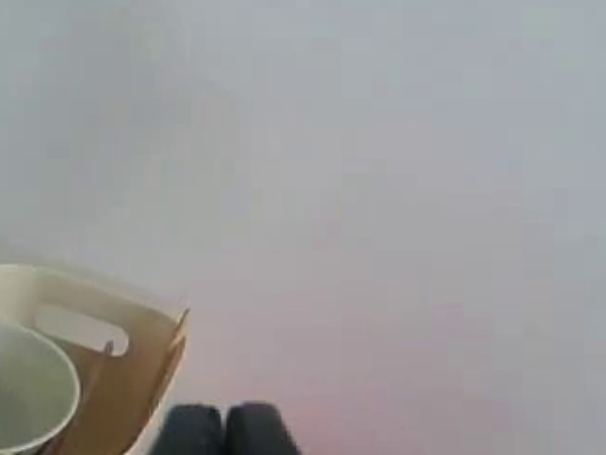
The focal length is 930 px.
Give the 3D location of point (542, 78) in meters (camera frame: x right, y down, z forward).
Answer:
(0.166, -0.105, 0.670)

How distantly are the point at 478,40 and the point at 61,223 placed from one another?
1.182 ft

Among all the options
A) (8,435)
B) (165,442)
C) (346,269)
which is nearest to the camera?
(165,442)

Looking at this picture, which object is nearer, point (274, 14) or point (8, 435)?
point (8, 435)

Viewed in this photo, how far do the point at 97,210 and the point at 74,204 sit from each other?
0.065 ft

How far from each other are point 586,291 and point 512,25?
20.5 centimetres

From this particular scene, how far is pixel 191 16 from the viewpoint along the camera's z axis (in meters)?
0.688

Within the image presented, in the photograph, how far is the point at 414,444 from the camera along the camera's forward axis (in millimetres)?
777

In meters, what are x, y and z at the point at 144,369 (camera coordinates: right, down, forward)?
(-0.127, 0.113, 0.737)

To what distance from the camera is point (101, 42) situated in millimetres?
704

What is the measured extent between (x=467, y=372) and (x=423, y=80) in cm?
23.4

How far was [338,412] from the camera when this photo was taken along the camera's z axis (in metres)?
0.777

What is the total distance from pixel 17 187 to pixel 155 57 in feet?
0.546

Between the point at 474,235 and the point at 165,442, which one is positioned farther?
the point at 474,235

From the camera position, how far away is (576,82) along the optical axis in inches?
26.31

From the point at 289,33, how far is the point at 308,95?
48mm

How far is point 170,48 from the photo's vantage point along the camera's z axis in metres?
0.699

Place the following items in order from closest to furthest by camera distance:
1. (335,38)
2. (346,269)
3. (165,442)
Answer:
(165,442)
(335,38)
(346,269)

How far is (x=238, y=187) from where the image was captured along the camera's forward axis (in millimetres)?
727

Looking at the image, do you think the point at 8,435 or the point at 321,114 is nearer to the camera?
the point at 8,435

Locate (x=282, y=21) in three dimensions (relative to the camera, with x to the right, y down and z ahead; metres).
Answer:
(-0.015, -0.151, 0.681)

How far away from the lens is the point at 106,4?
0.695 m

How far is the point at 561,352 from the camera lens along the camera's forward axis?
73.3 centimetres
